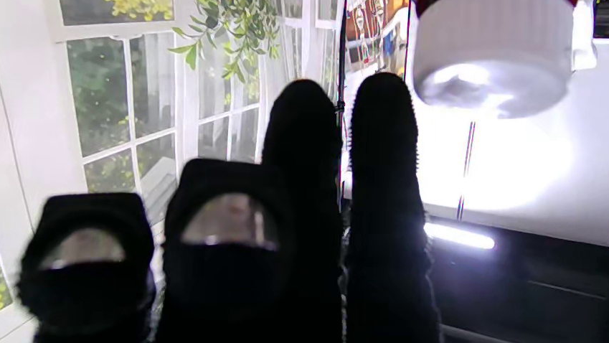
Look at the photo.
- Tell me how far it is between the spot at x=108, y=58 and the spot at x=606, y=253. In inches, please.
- About 147.9 inches.
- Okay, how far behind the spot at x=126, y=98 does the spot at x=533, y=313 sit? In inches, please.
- About 102.8 inches.
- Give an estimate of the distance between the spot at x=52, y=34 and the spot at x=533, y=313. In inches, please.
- About 141.5 inches.
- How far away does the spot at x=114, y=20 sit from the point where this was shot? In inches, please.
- About 19.8 inches.
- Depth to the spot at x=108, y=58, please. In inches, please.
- About 20.2 inches.
